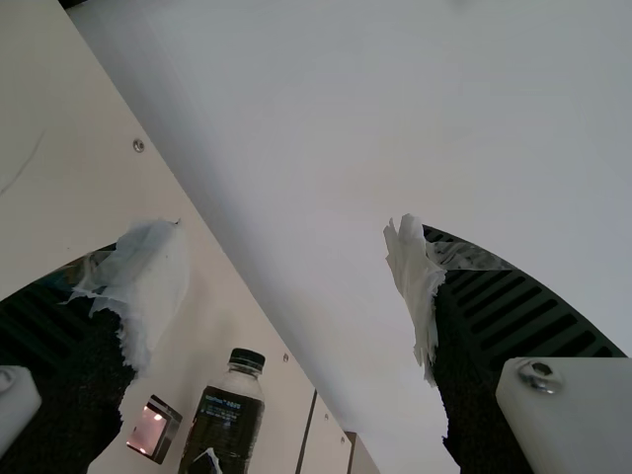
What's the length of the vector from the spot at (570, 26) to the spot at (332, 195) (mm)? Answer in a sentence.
Between the spot at (570, 26) and the spot at (332, 195), the distance is 287 mm.
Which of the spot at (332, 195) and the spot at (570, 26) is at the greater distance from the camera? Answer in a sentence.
Of the spot at (332, 195) and the spot at (570, 26), the camera is farther from the spot at (332, 195).
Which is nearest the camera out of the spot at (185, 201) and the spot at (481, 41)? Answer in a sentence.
Measured from the camera, the closer of the spot at (185, 201) and the spot at (481, 41) is the spot at (481, 41).
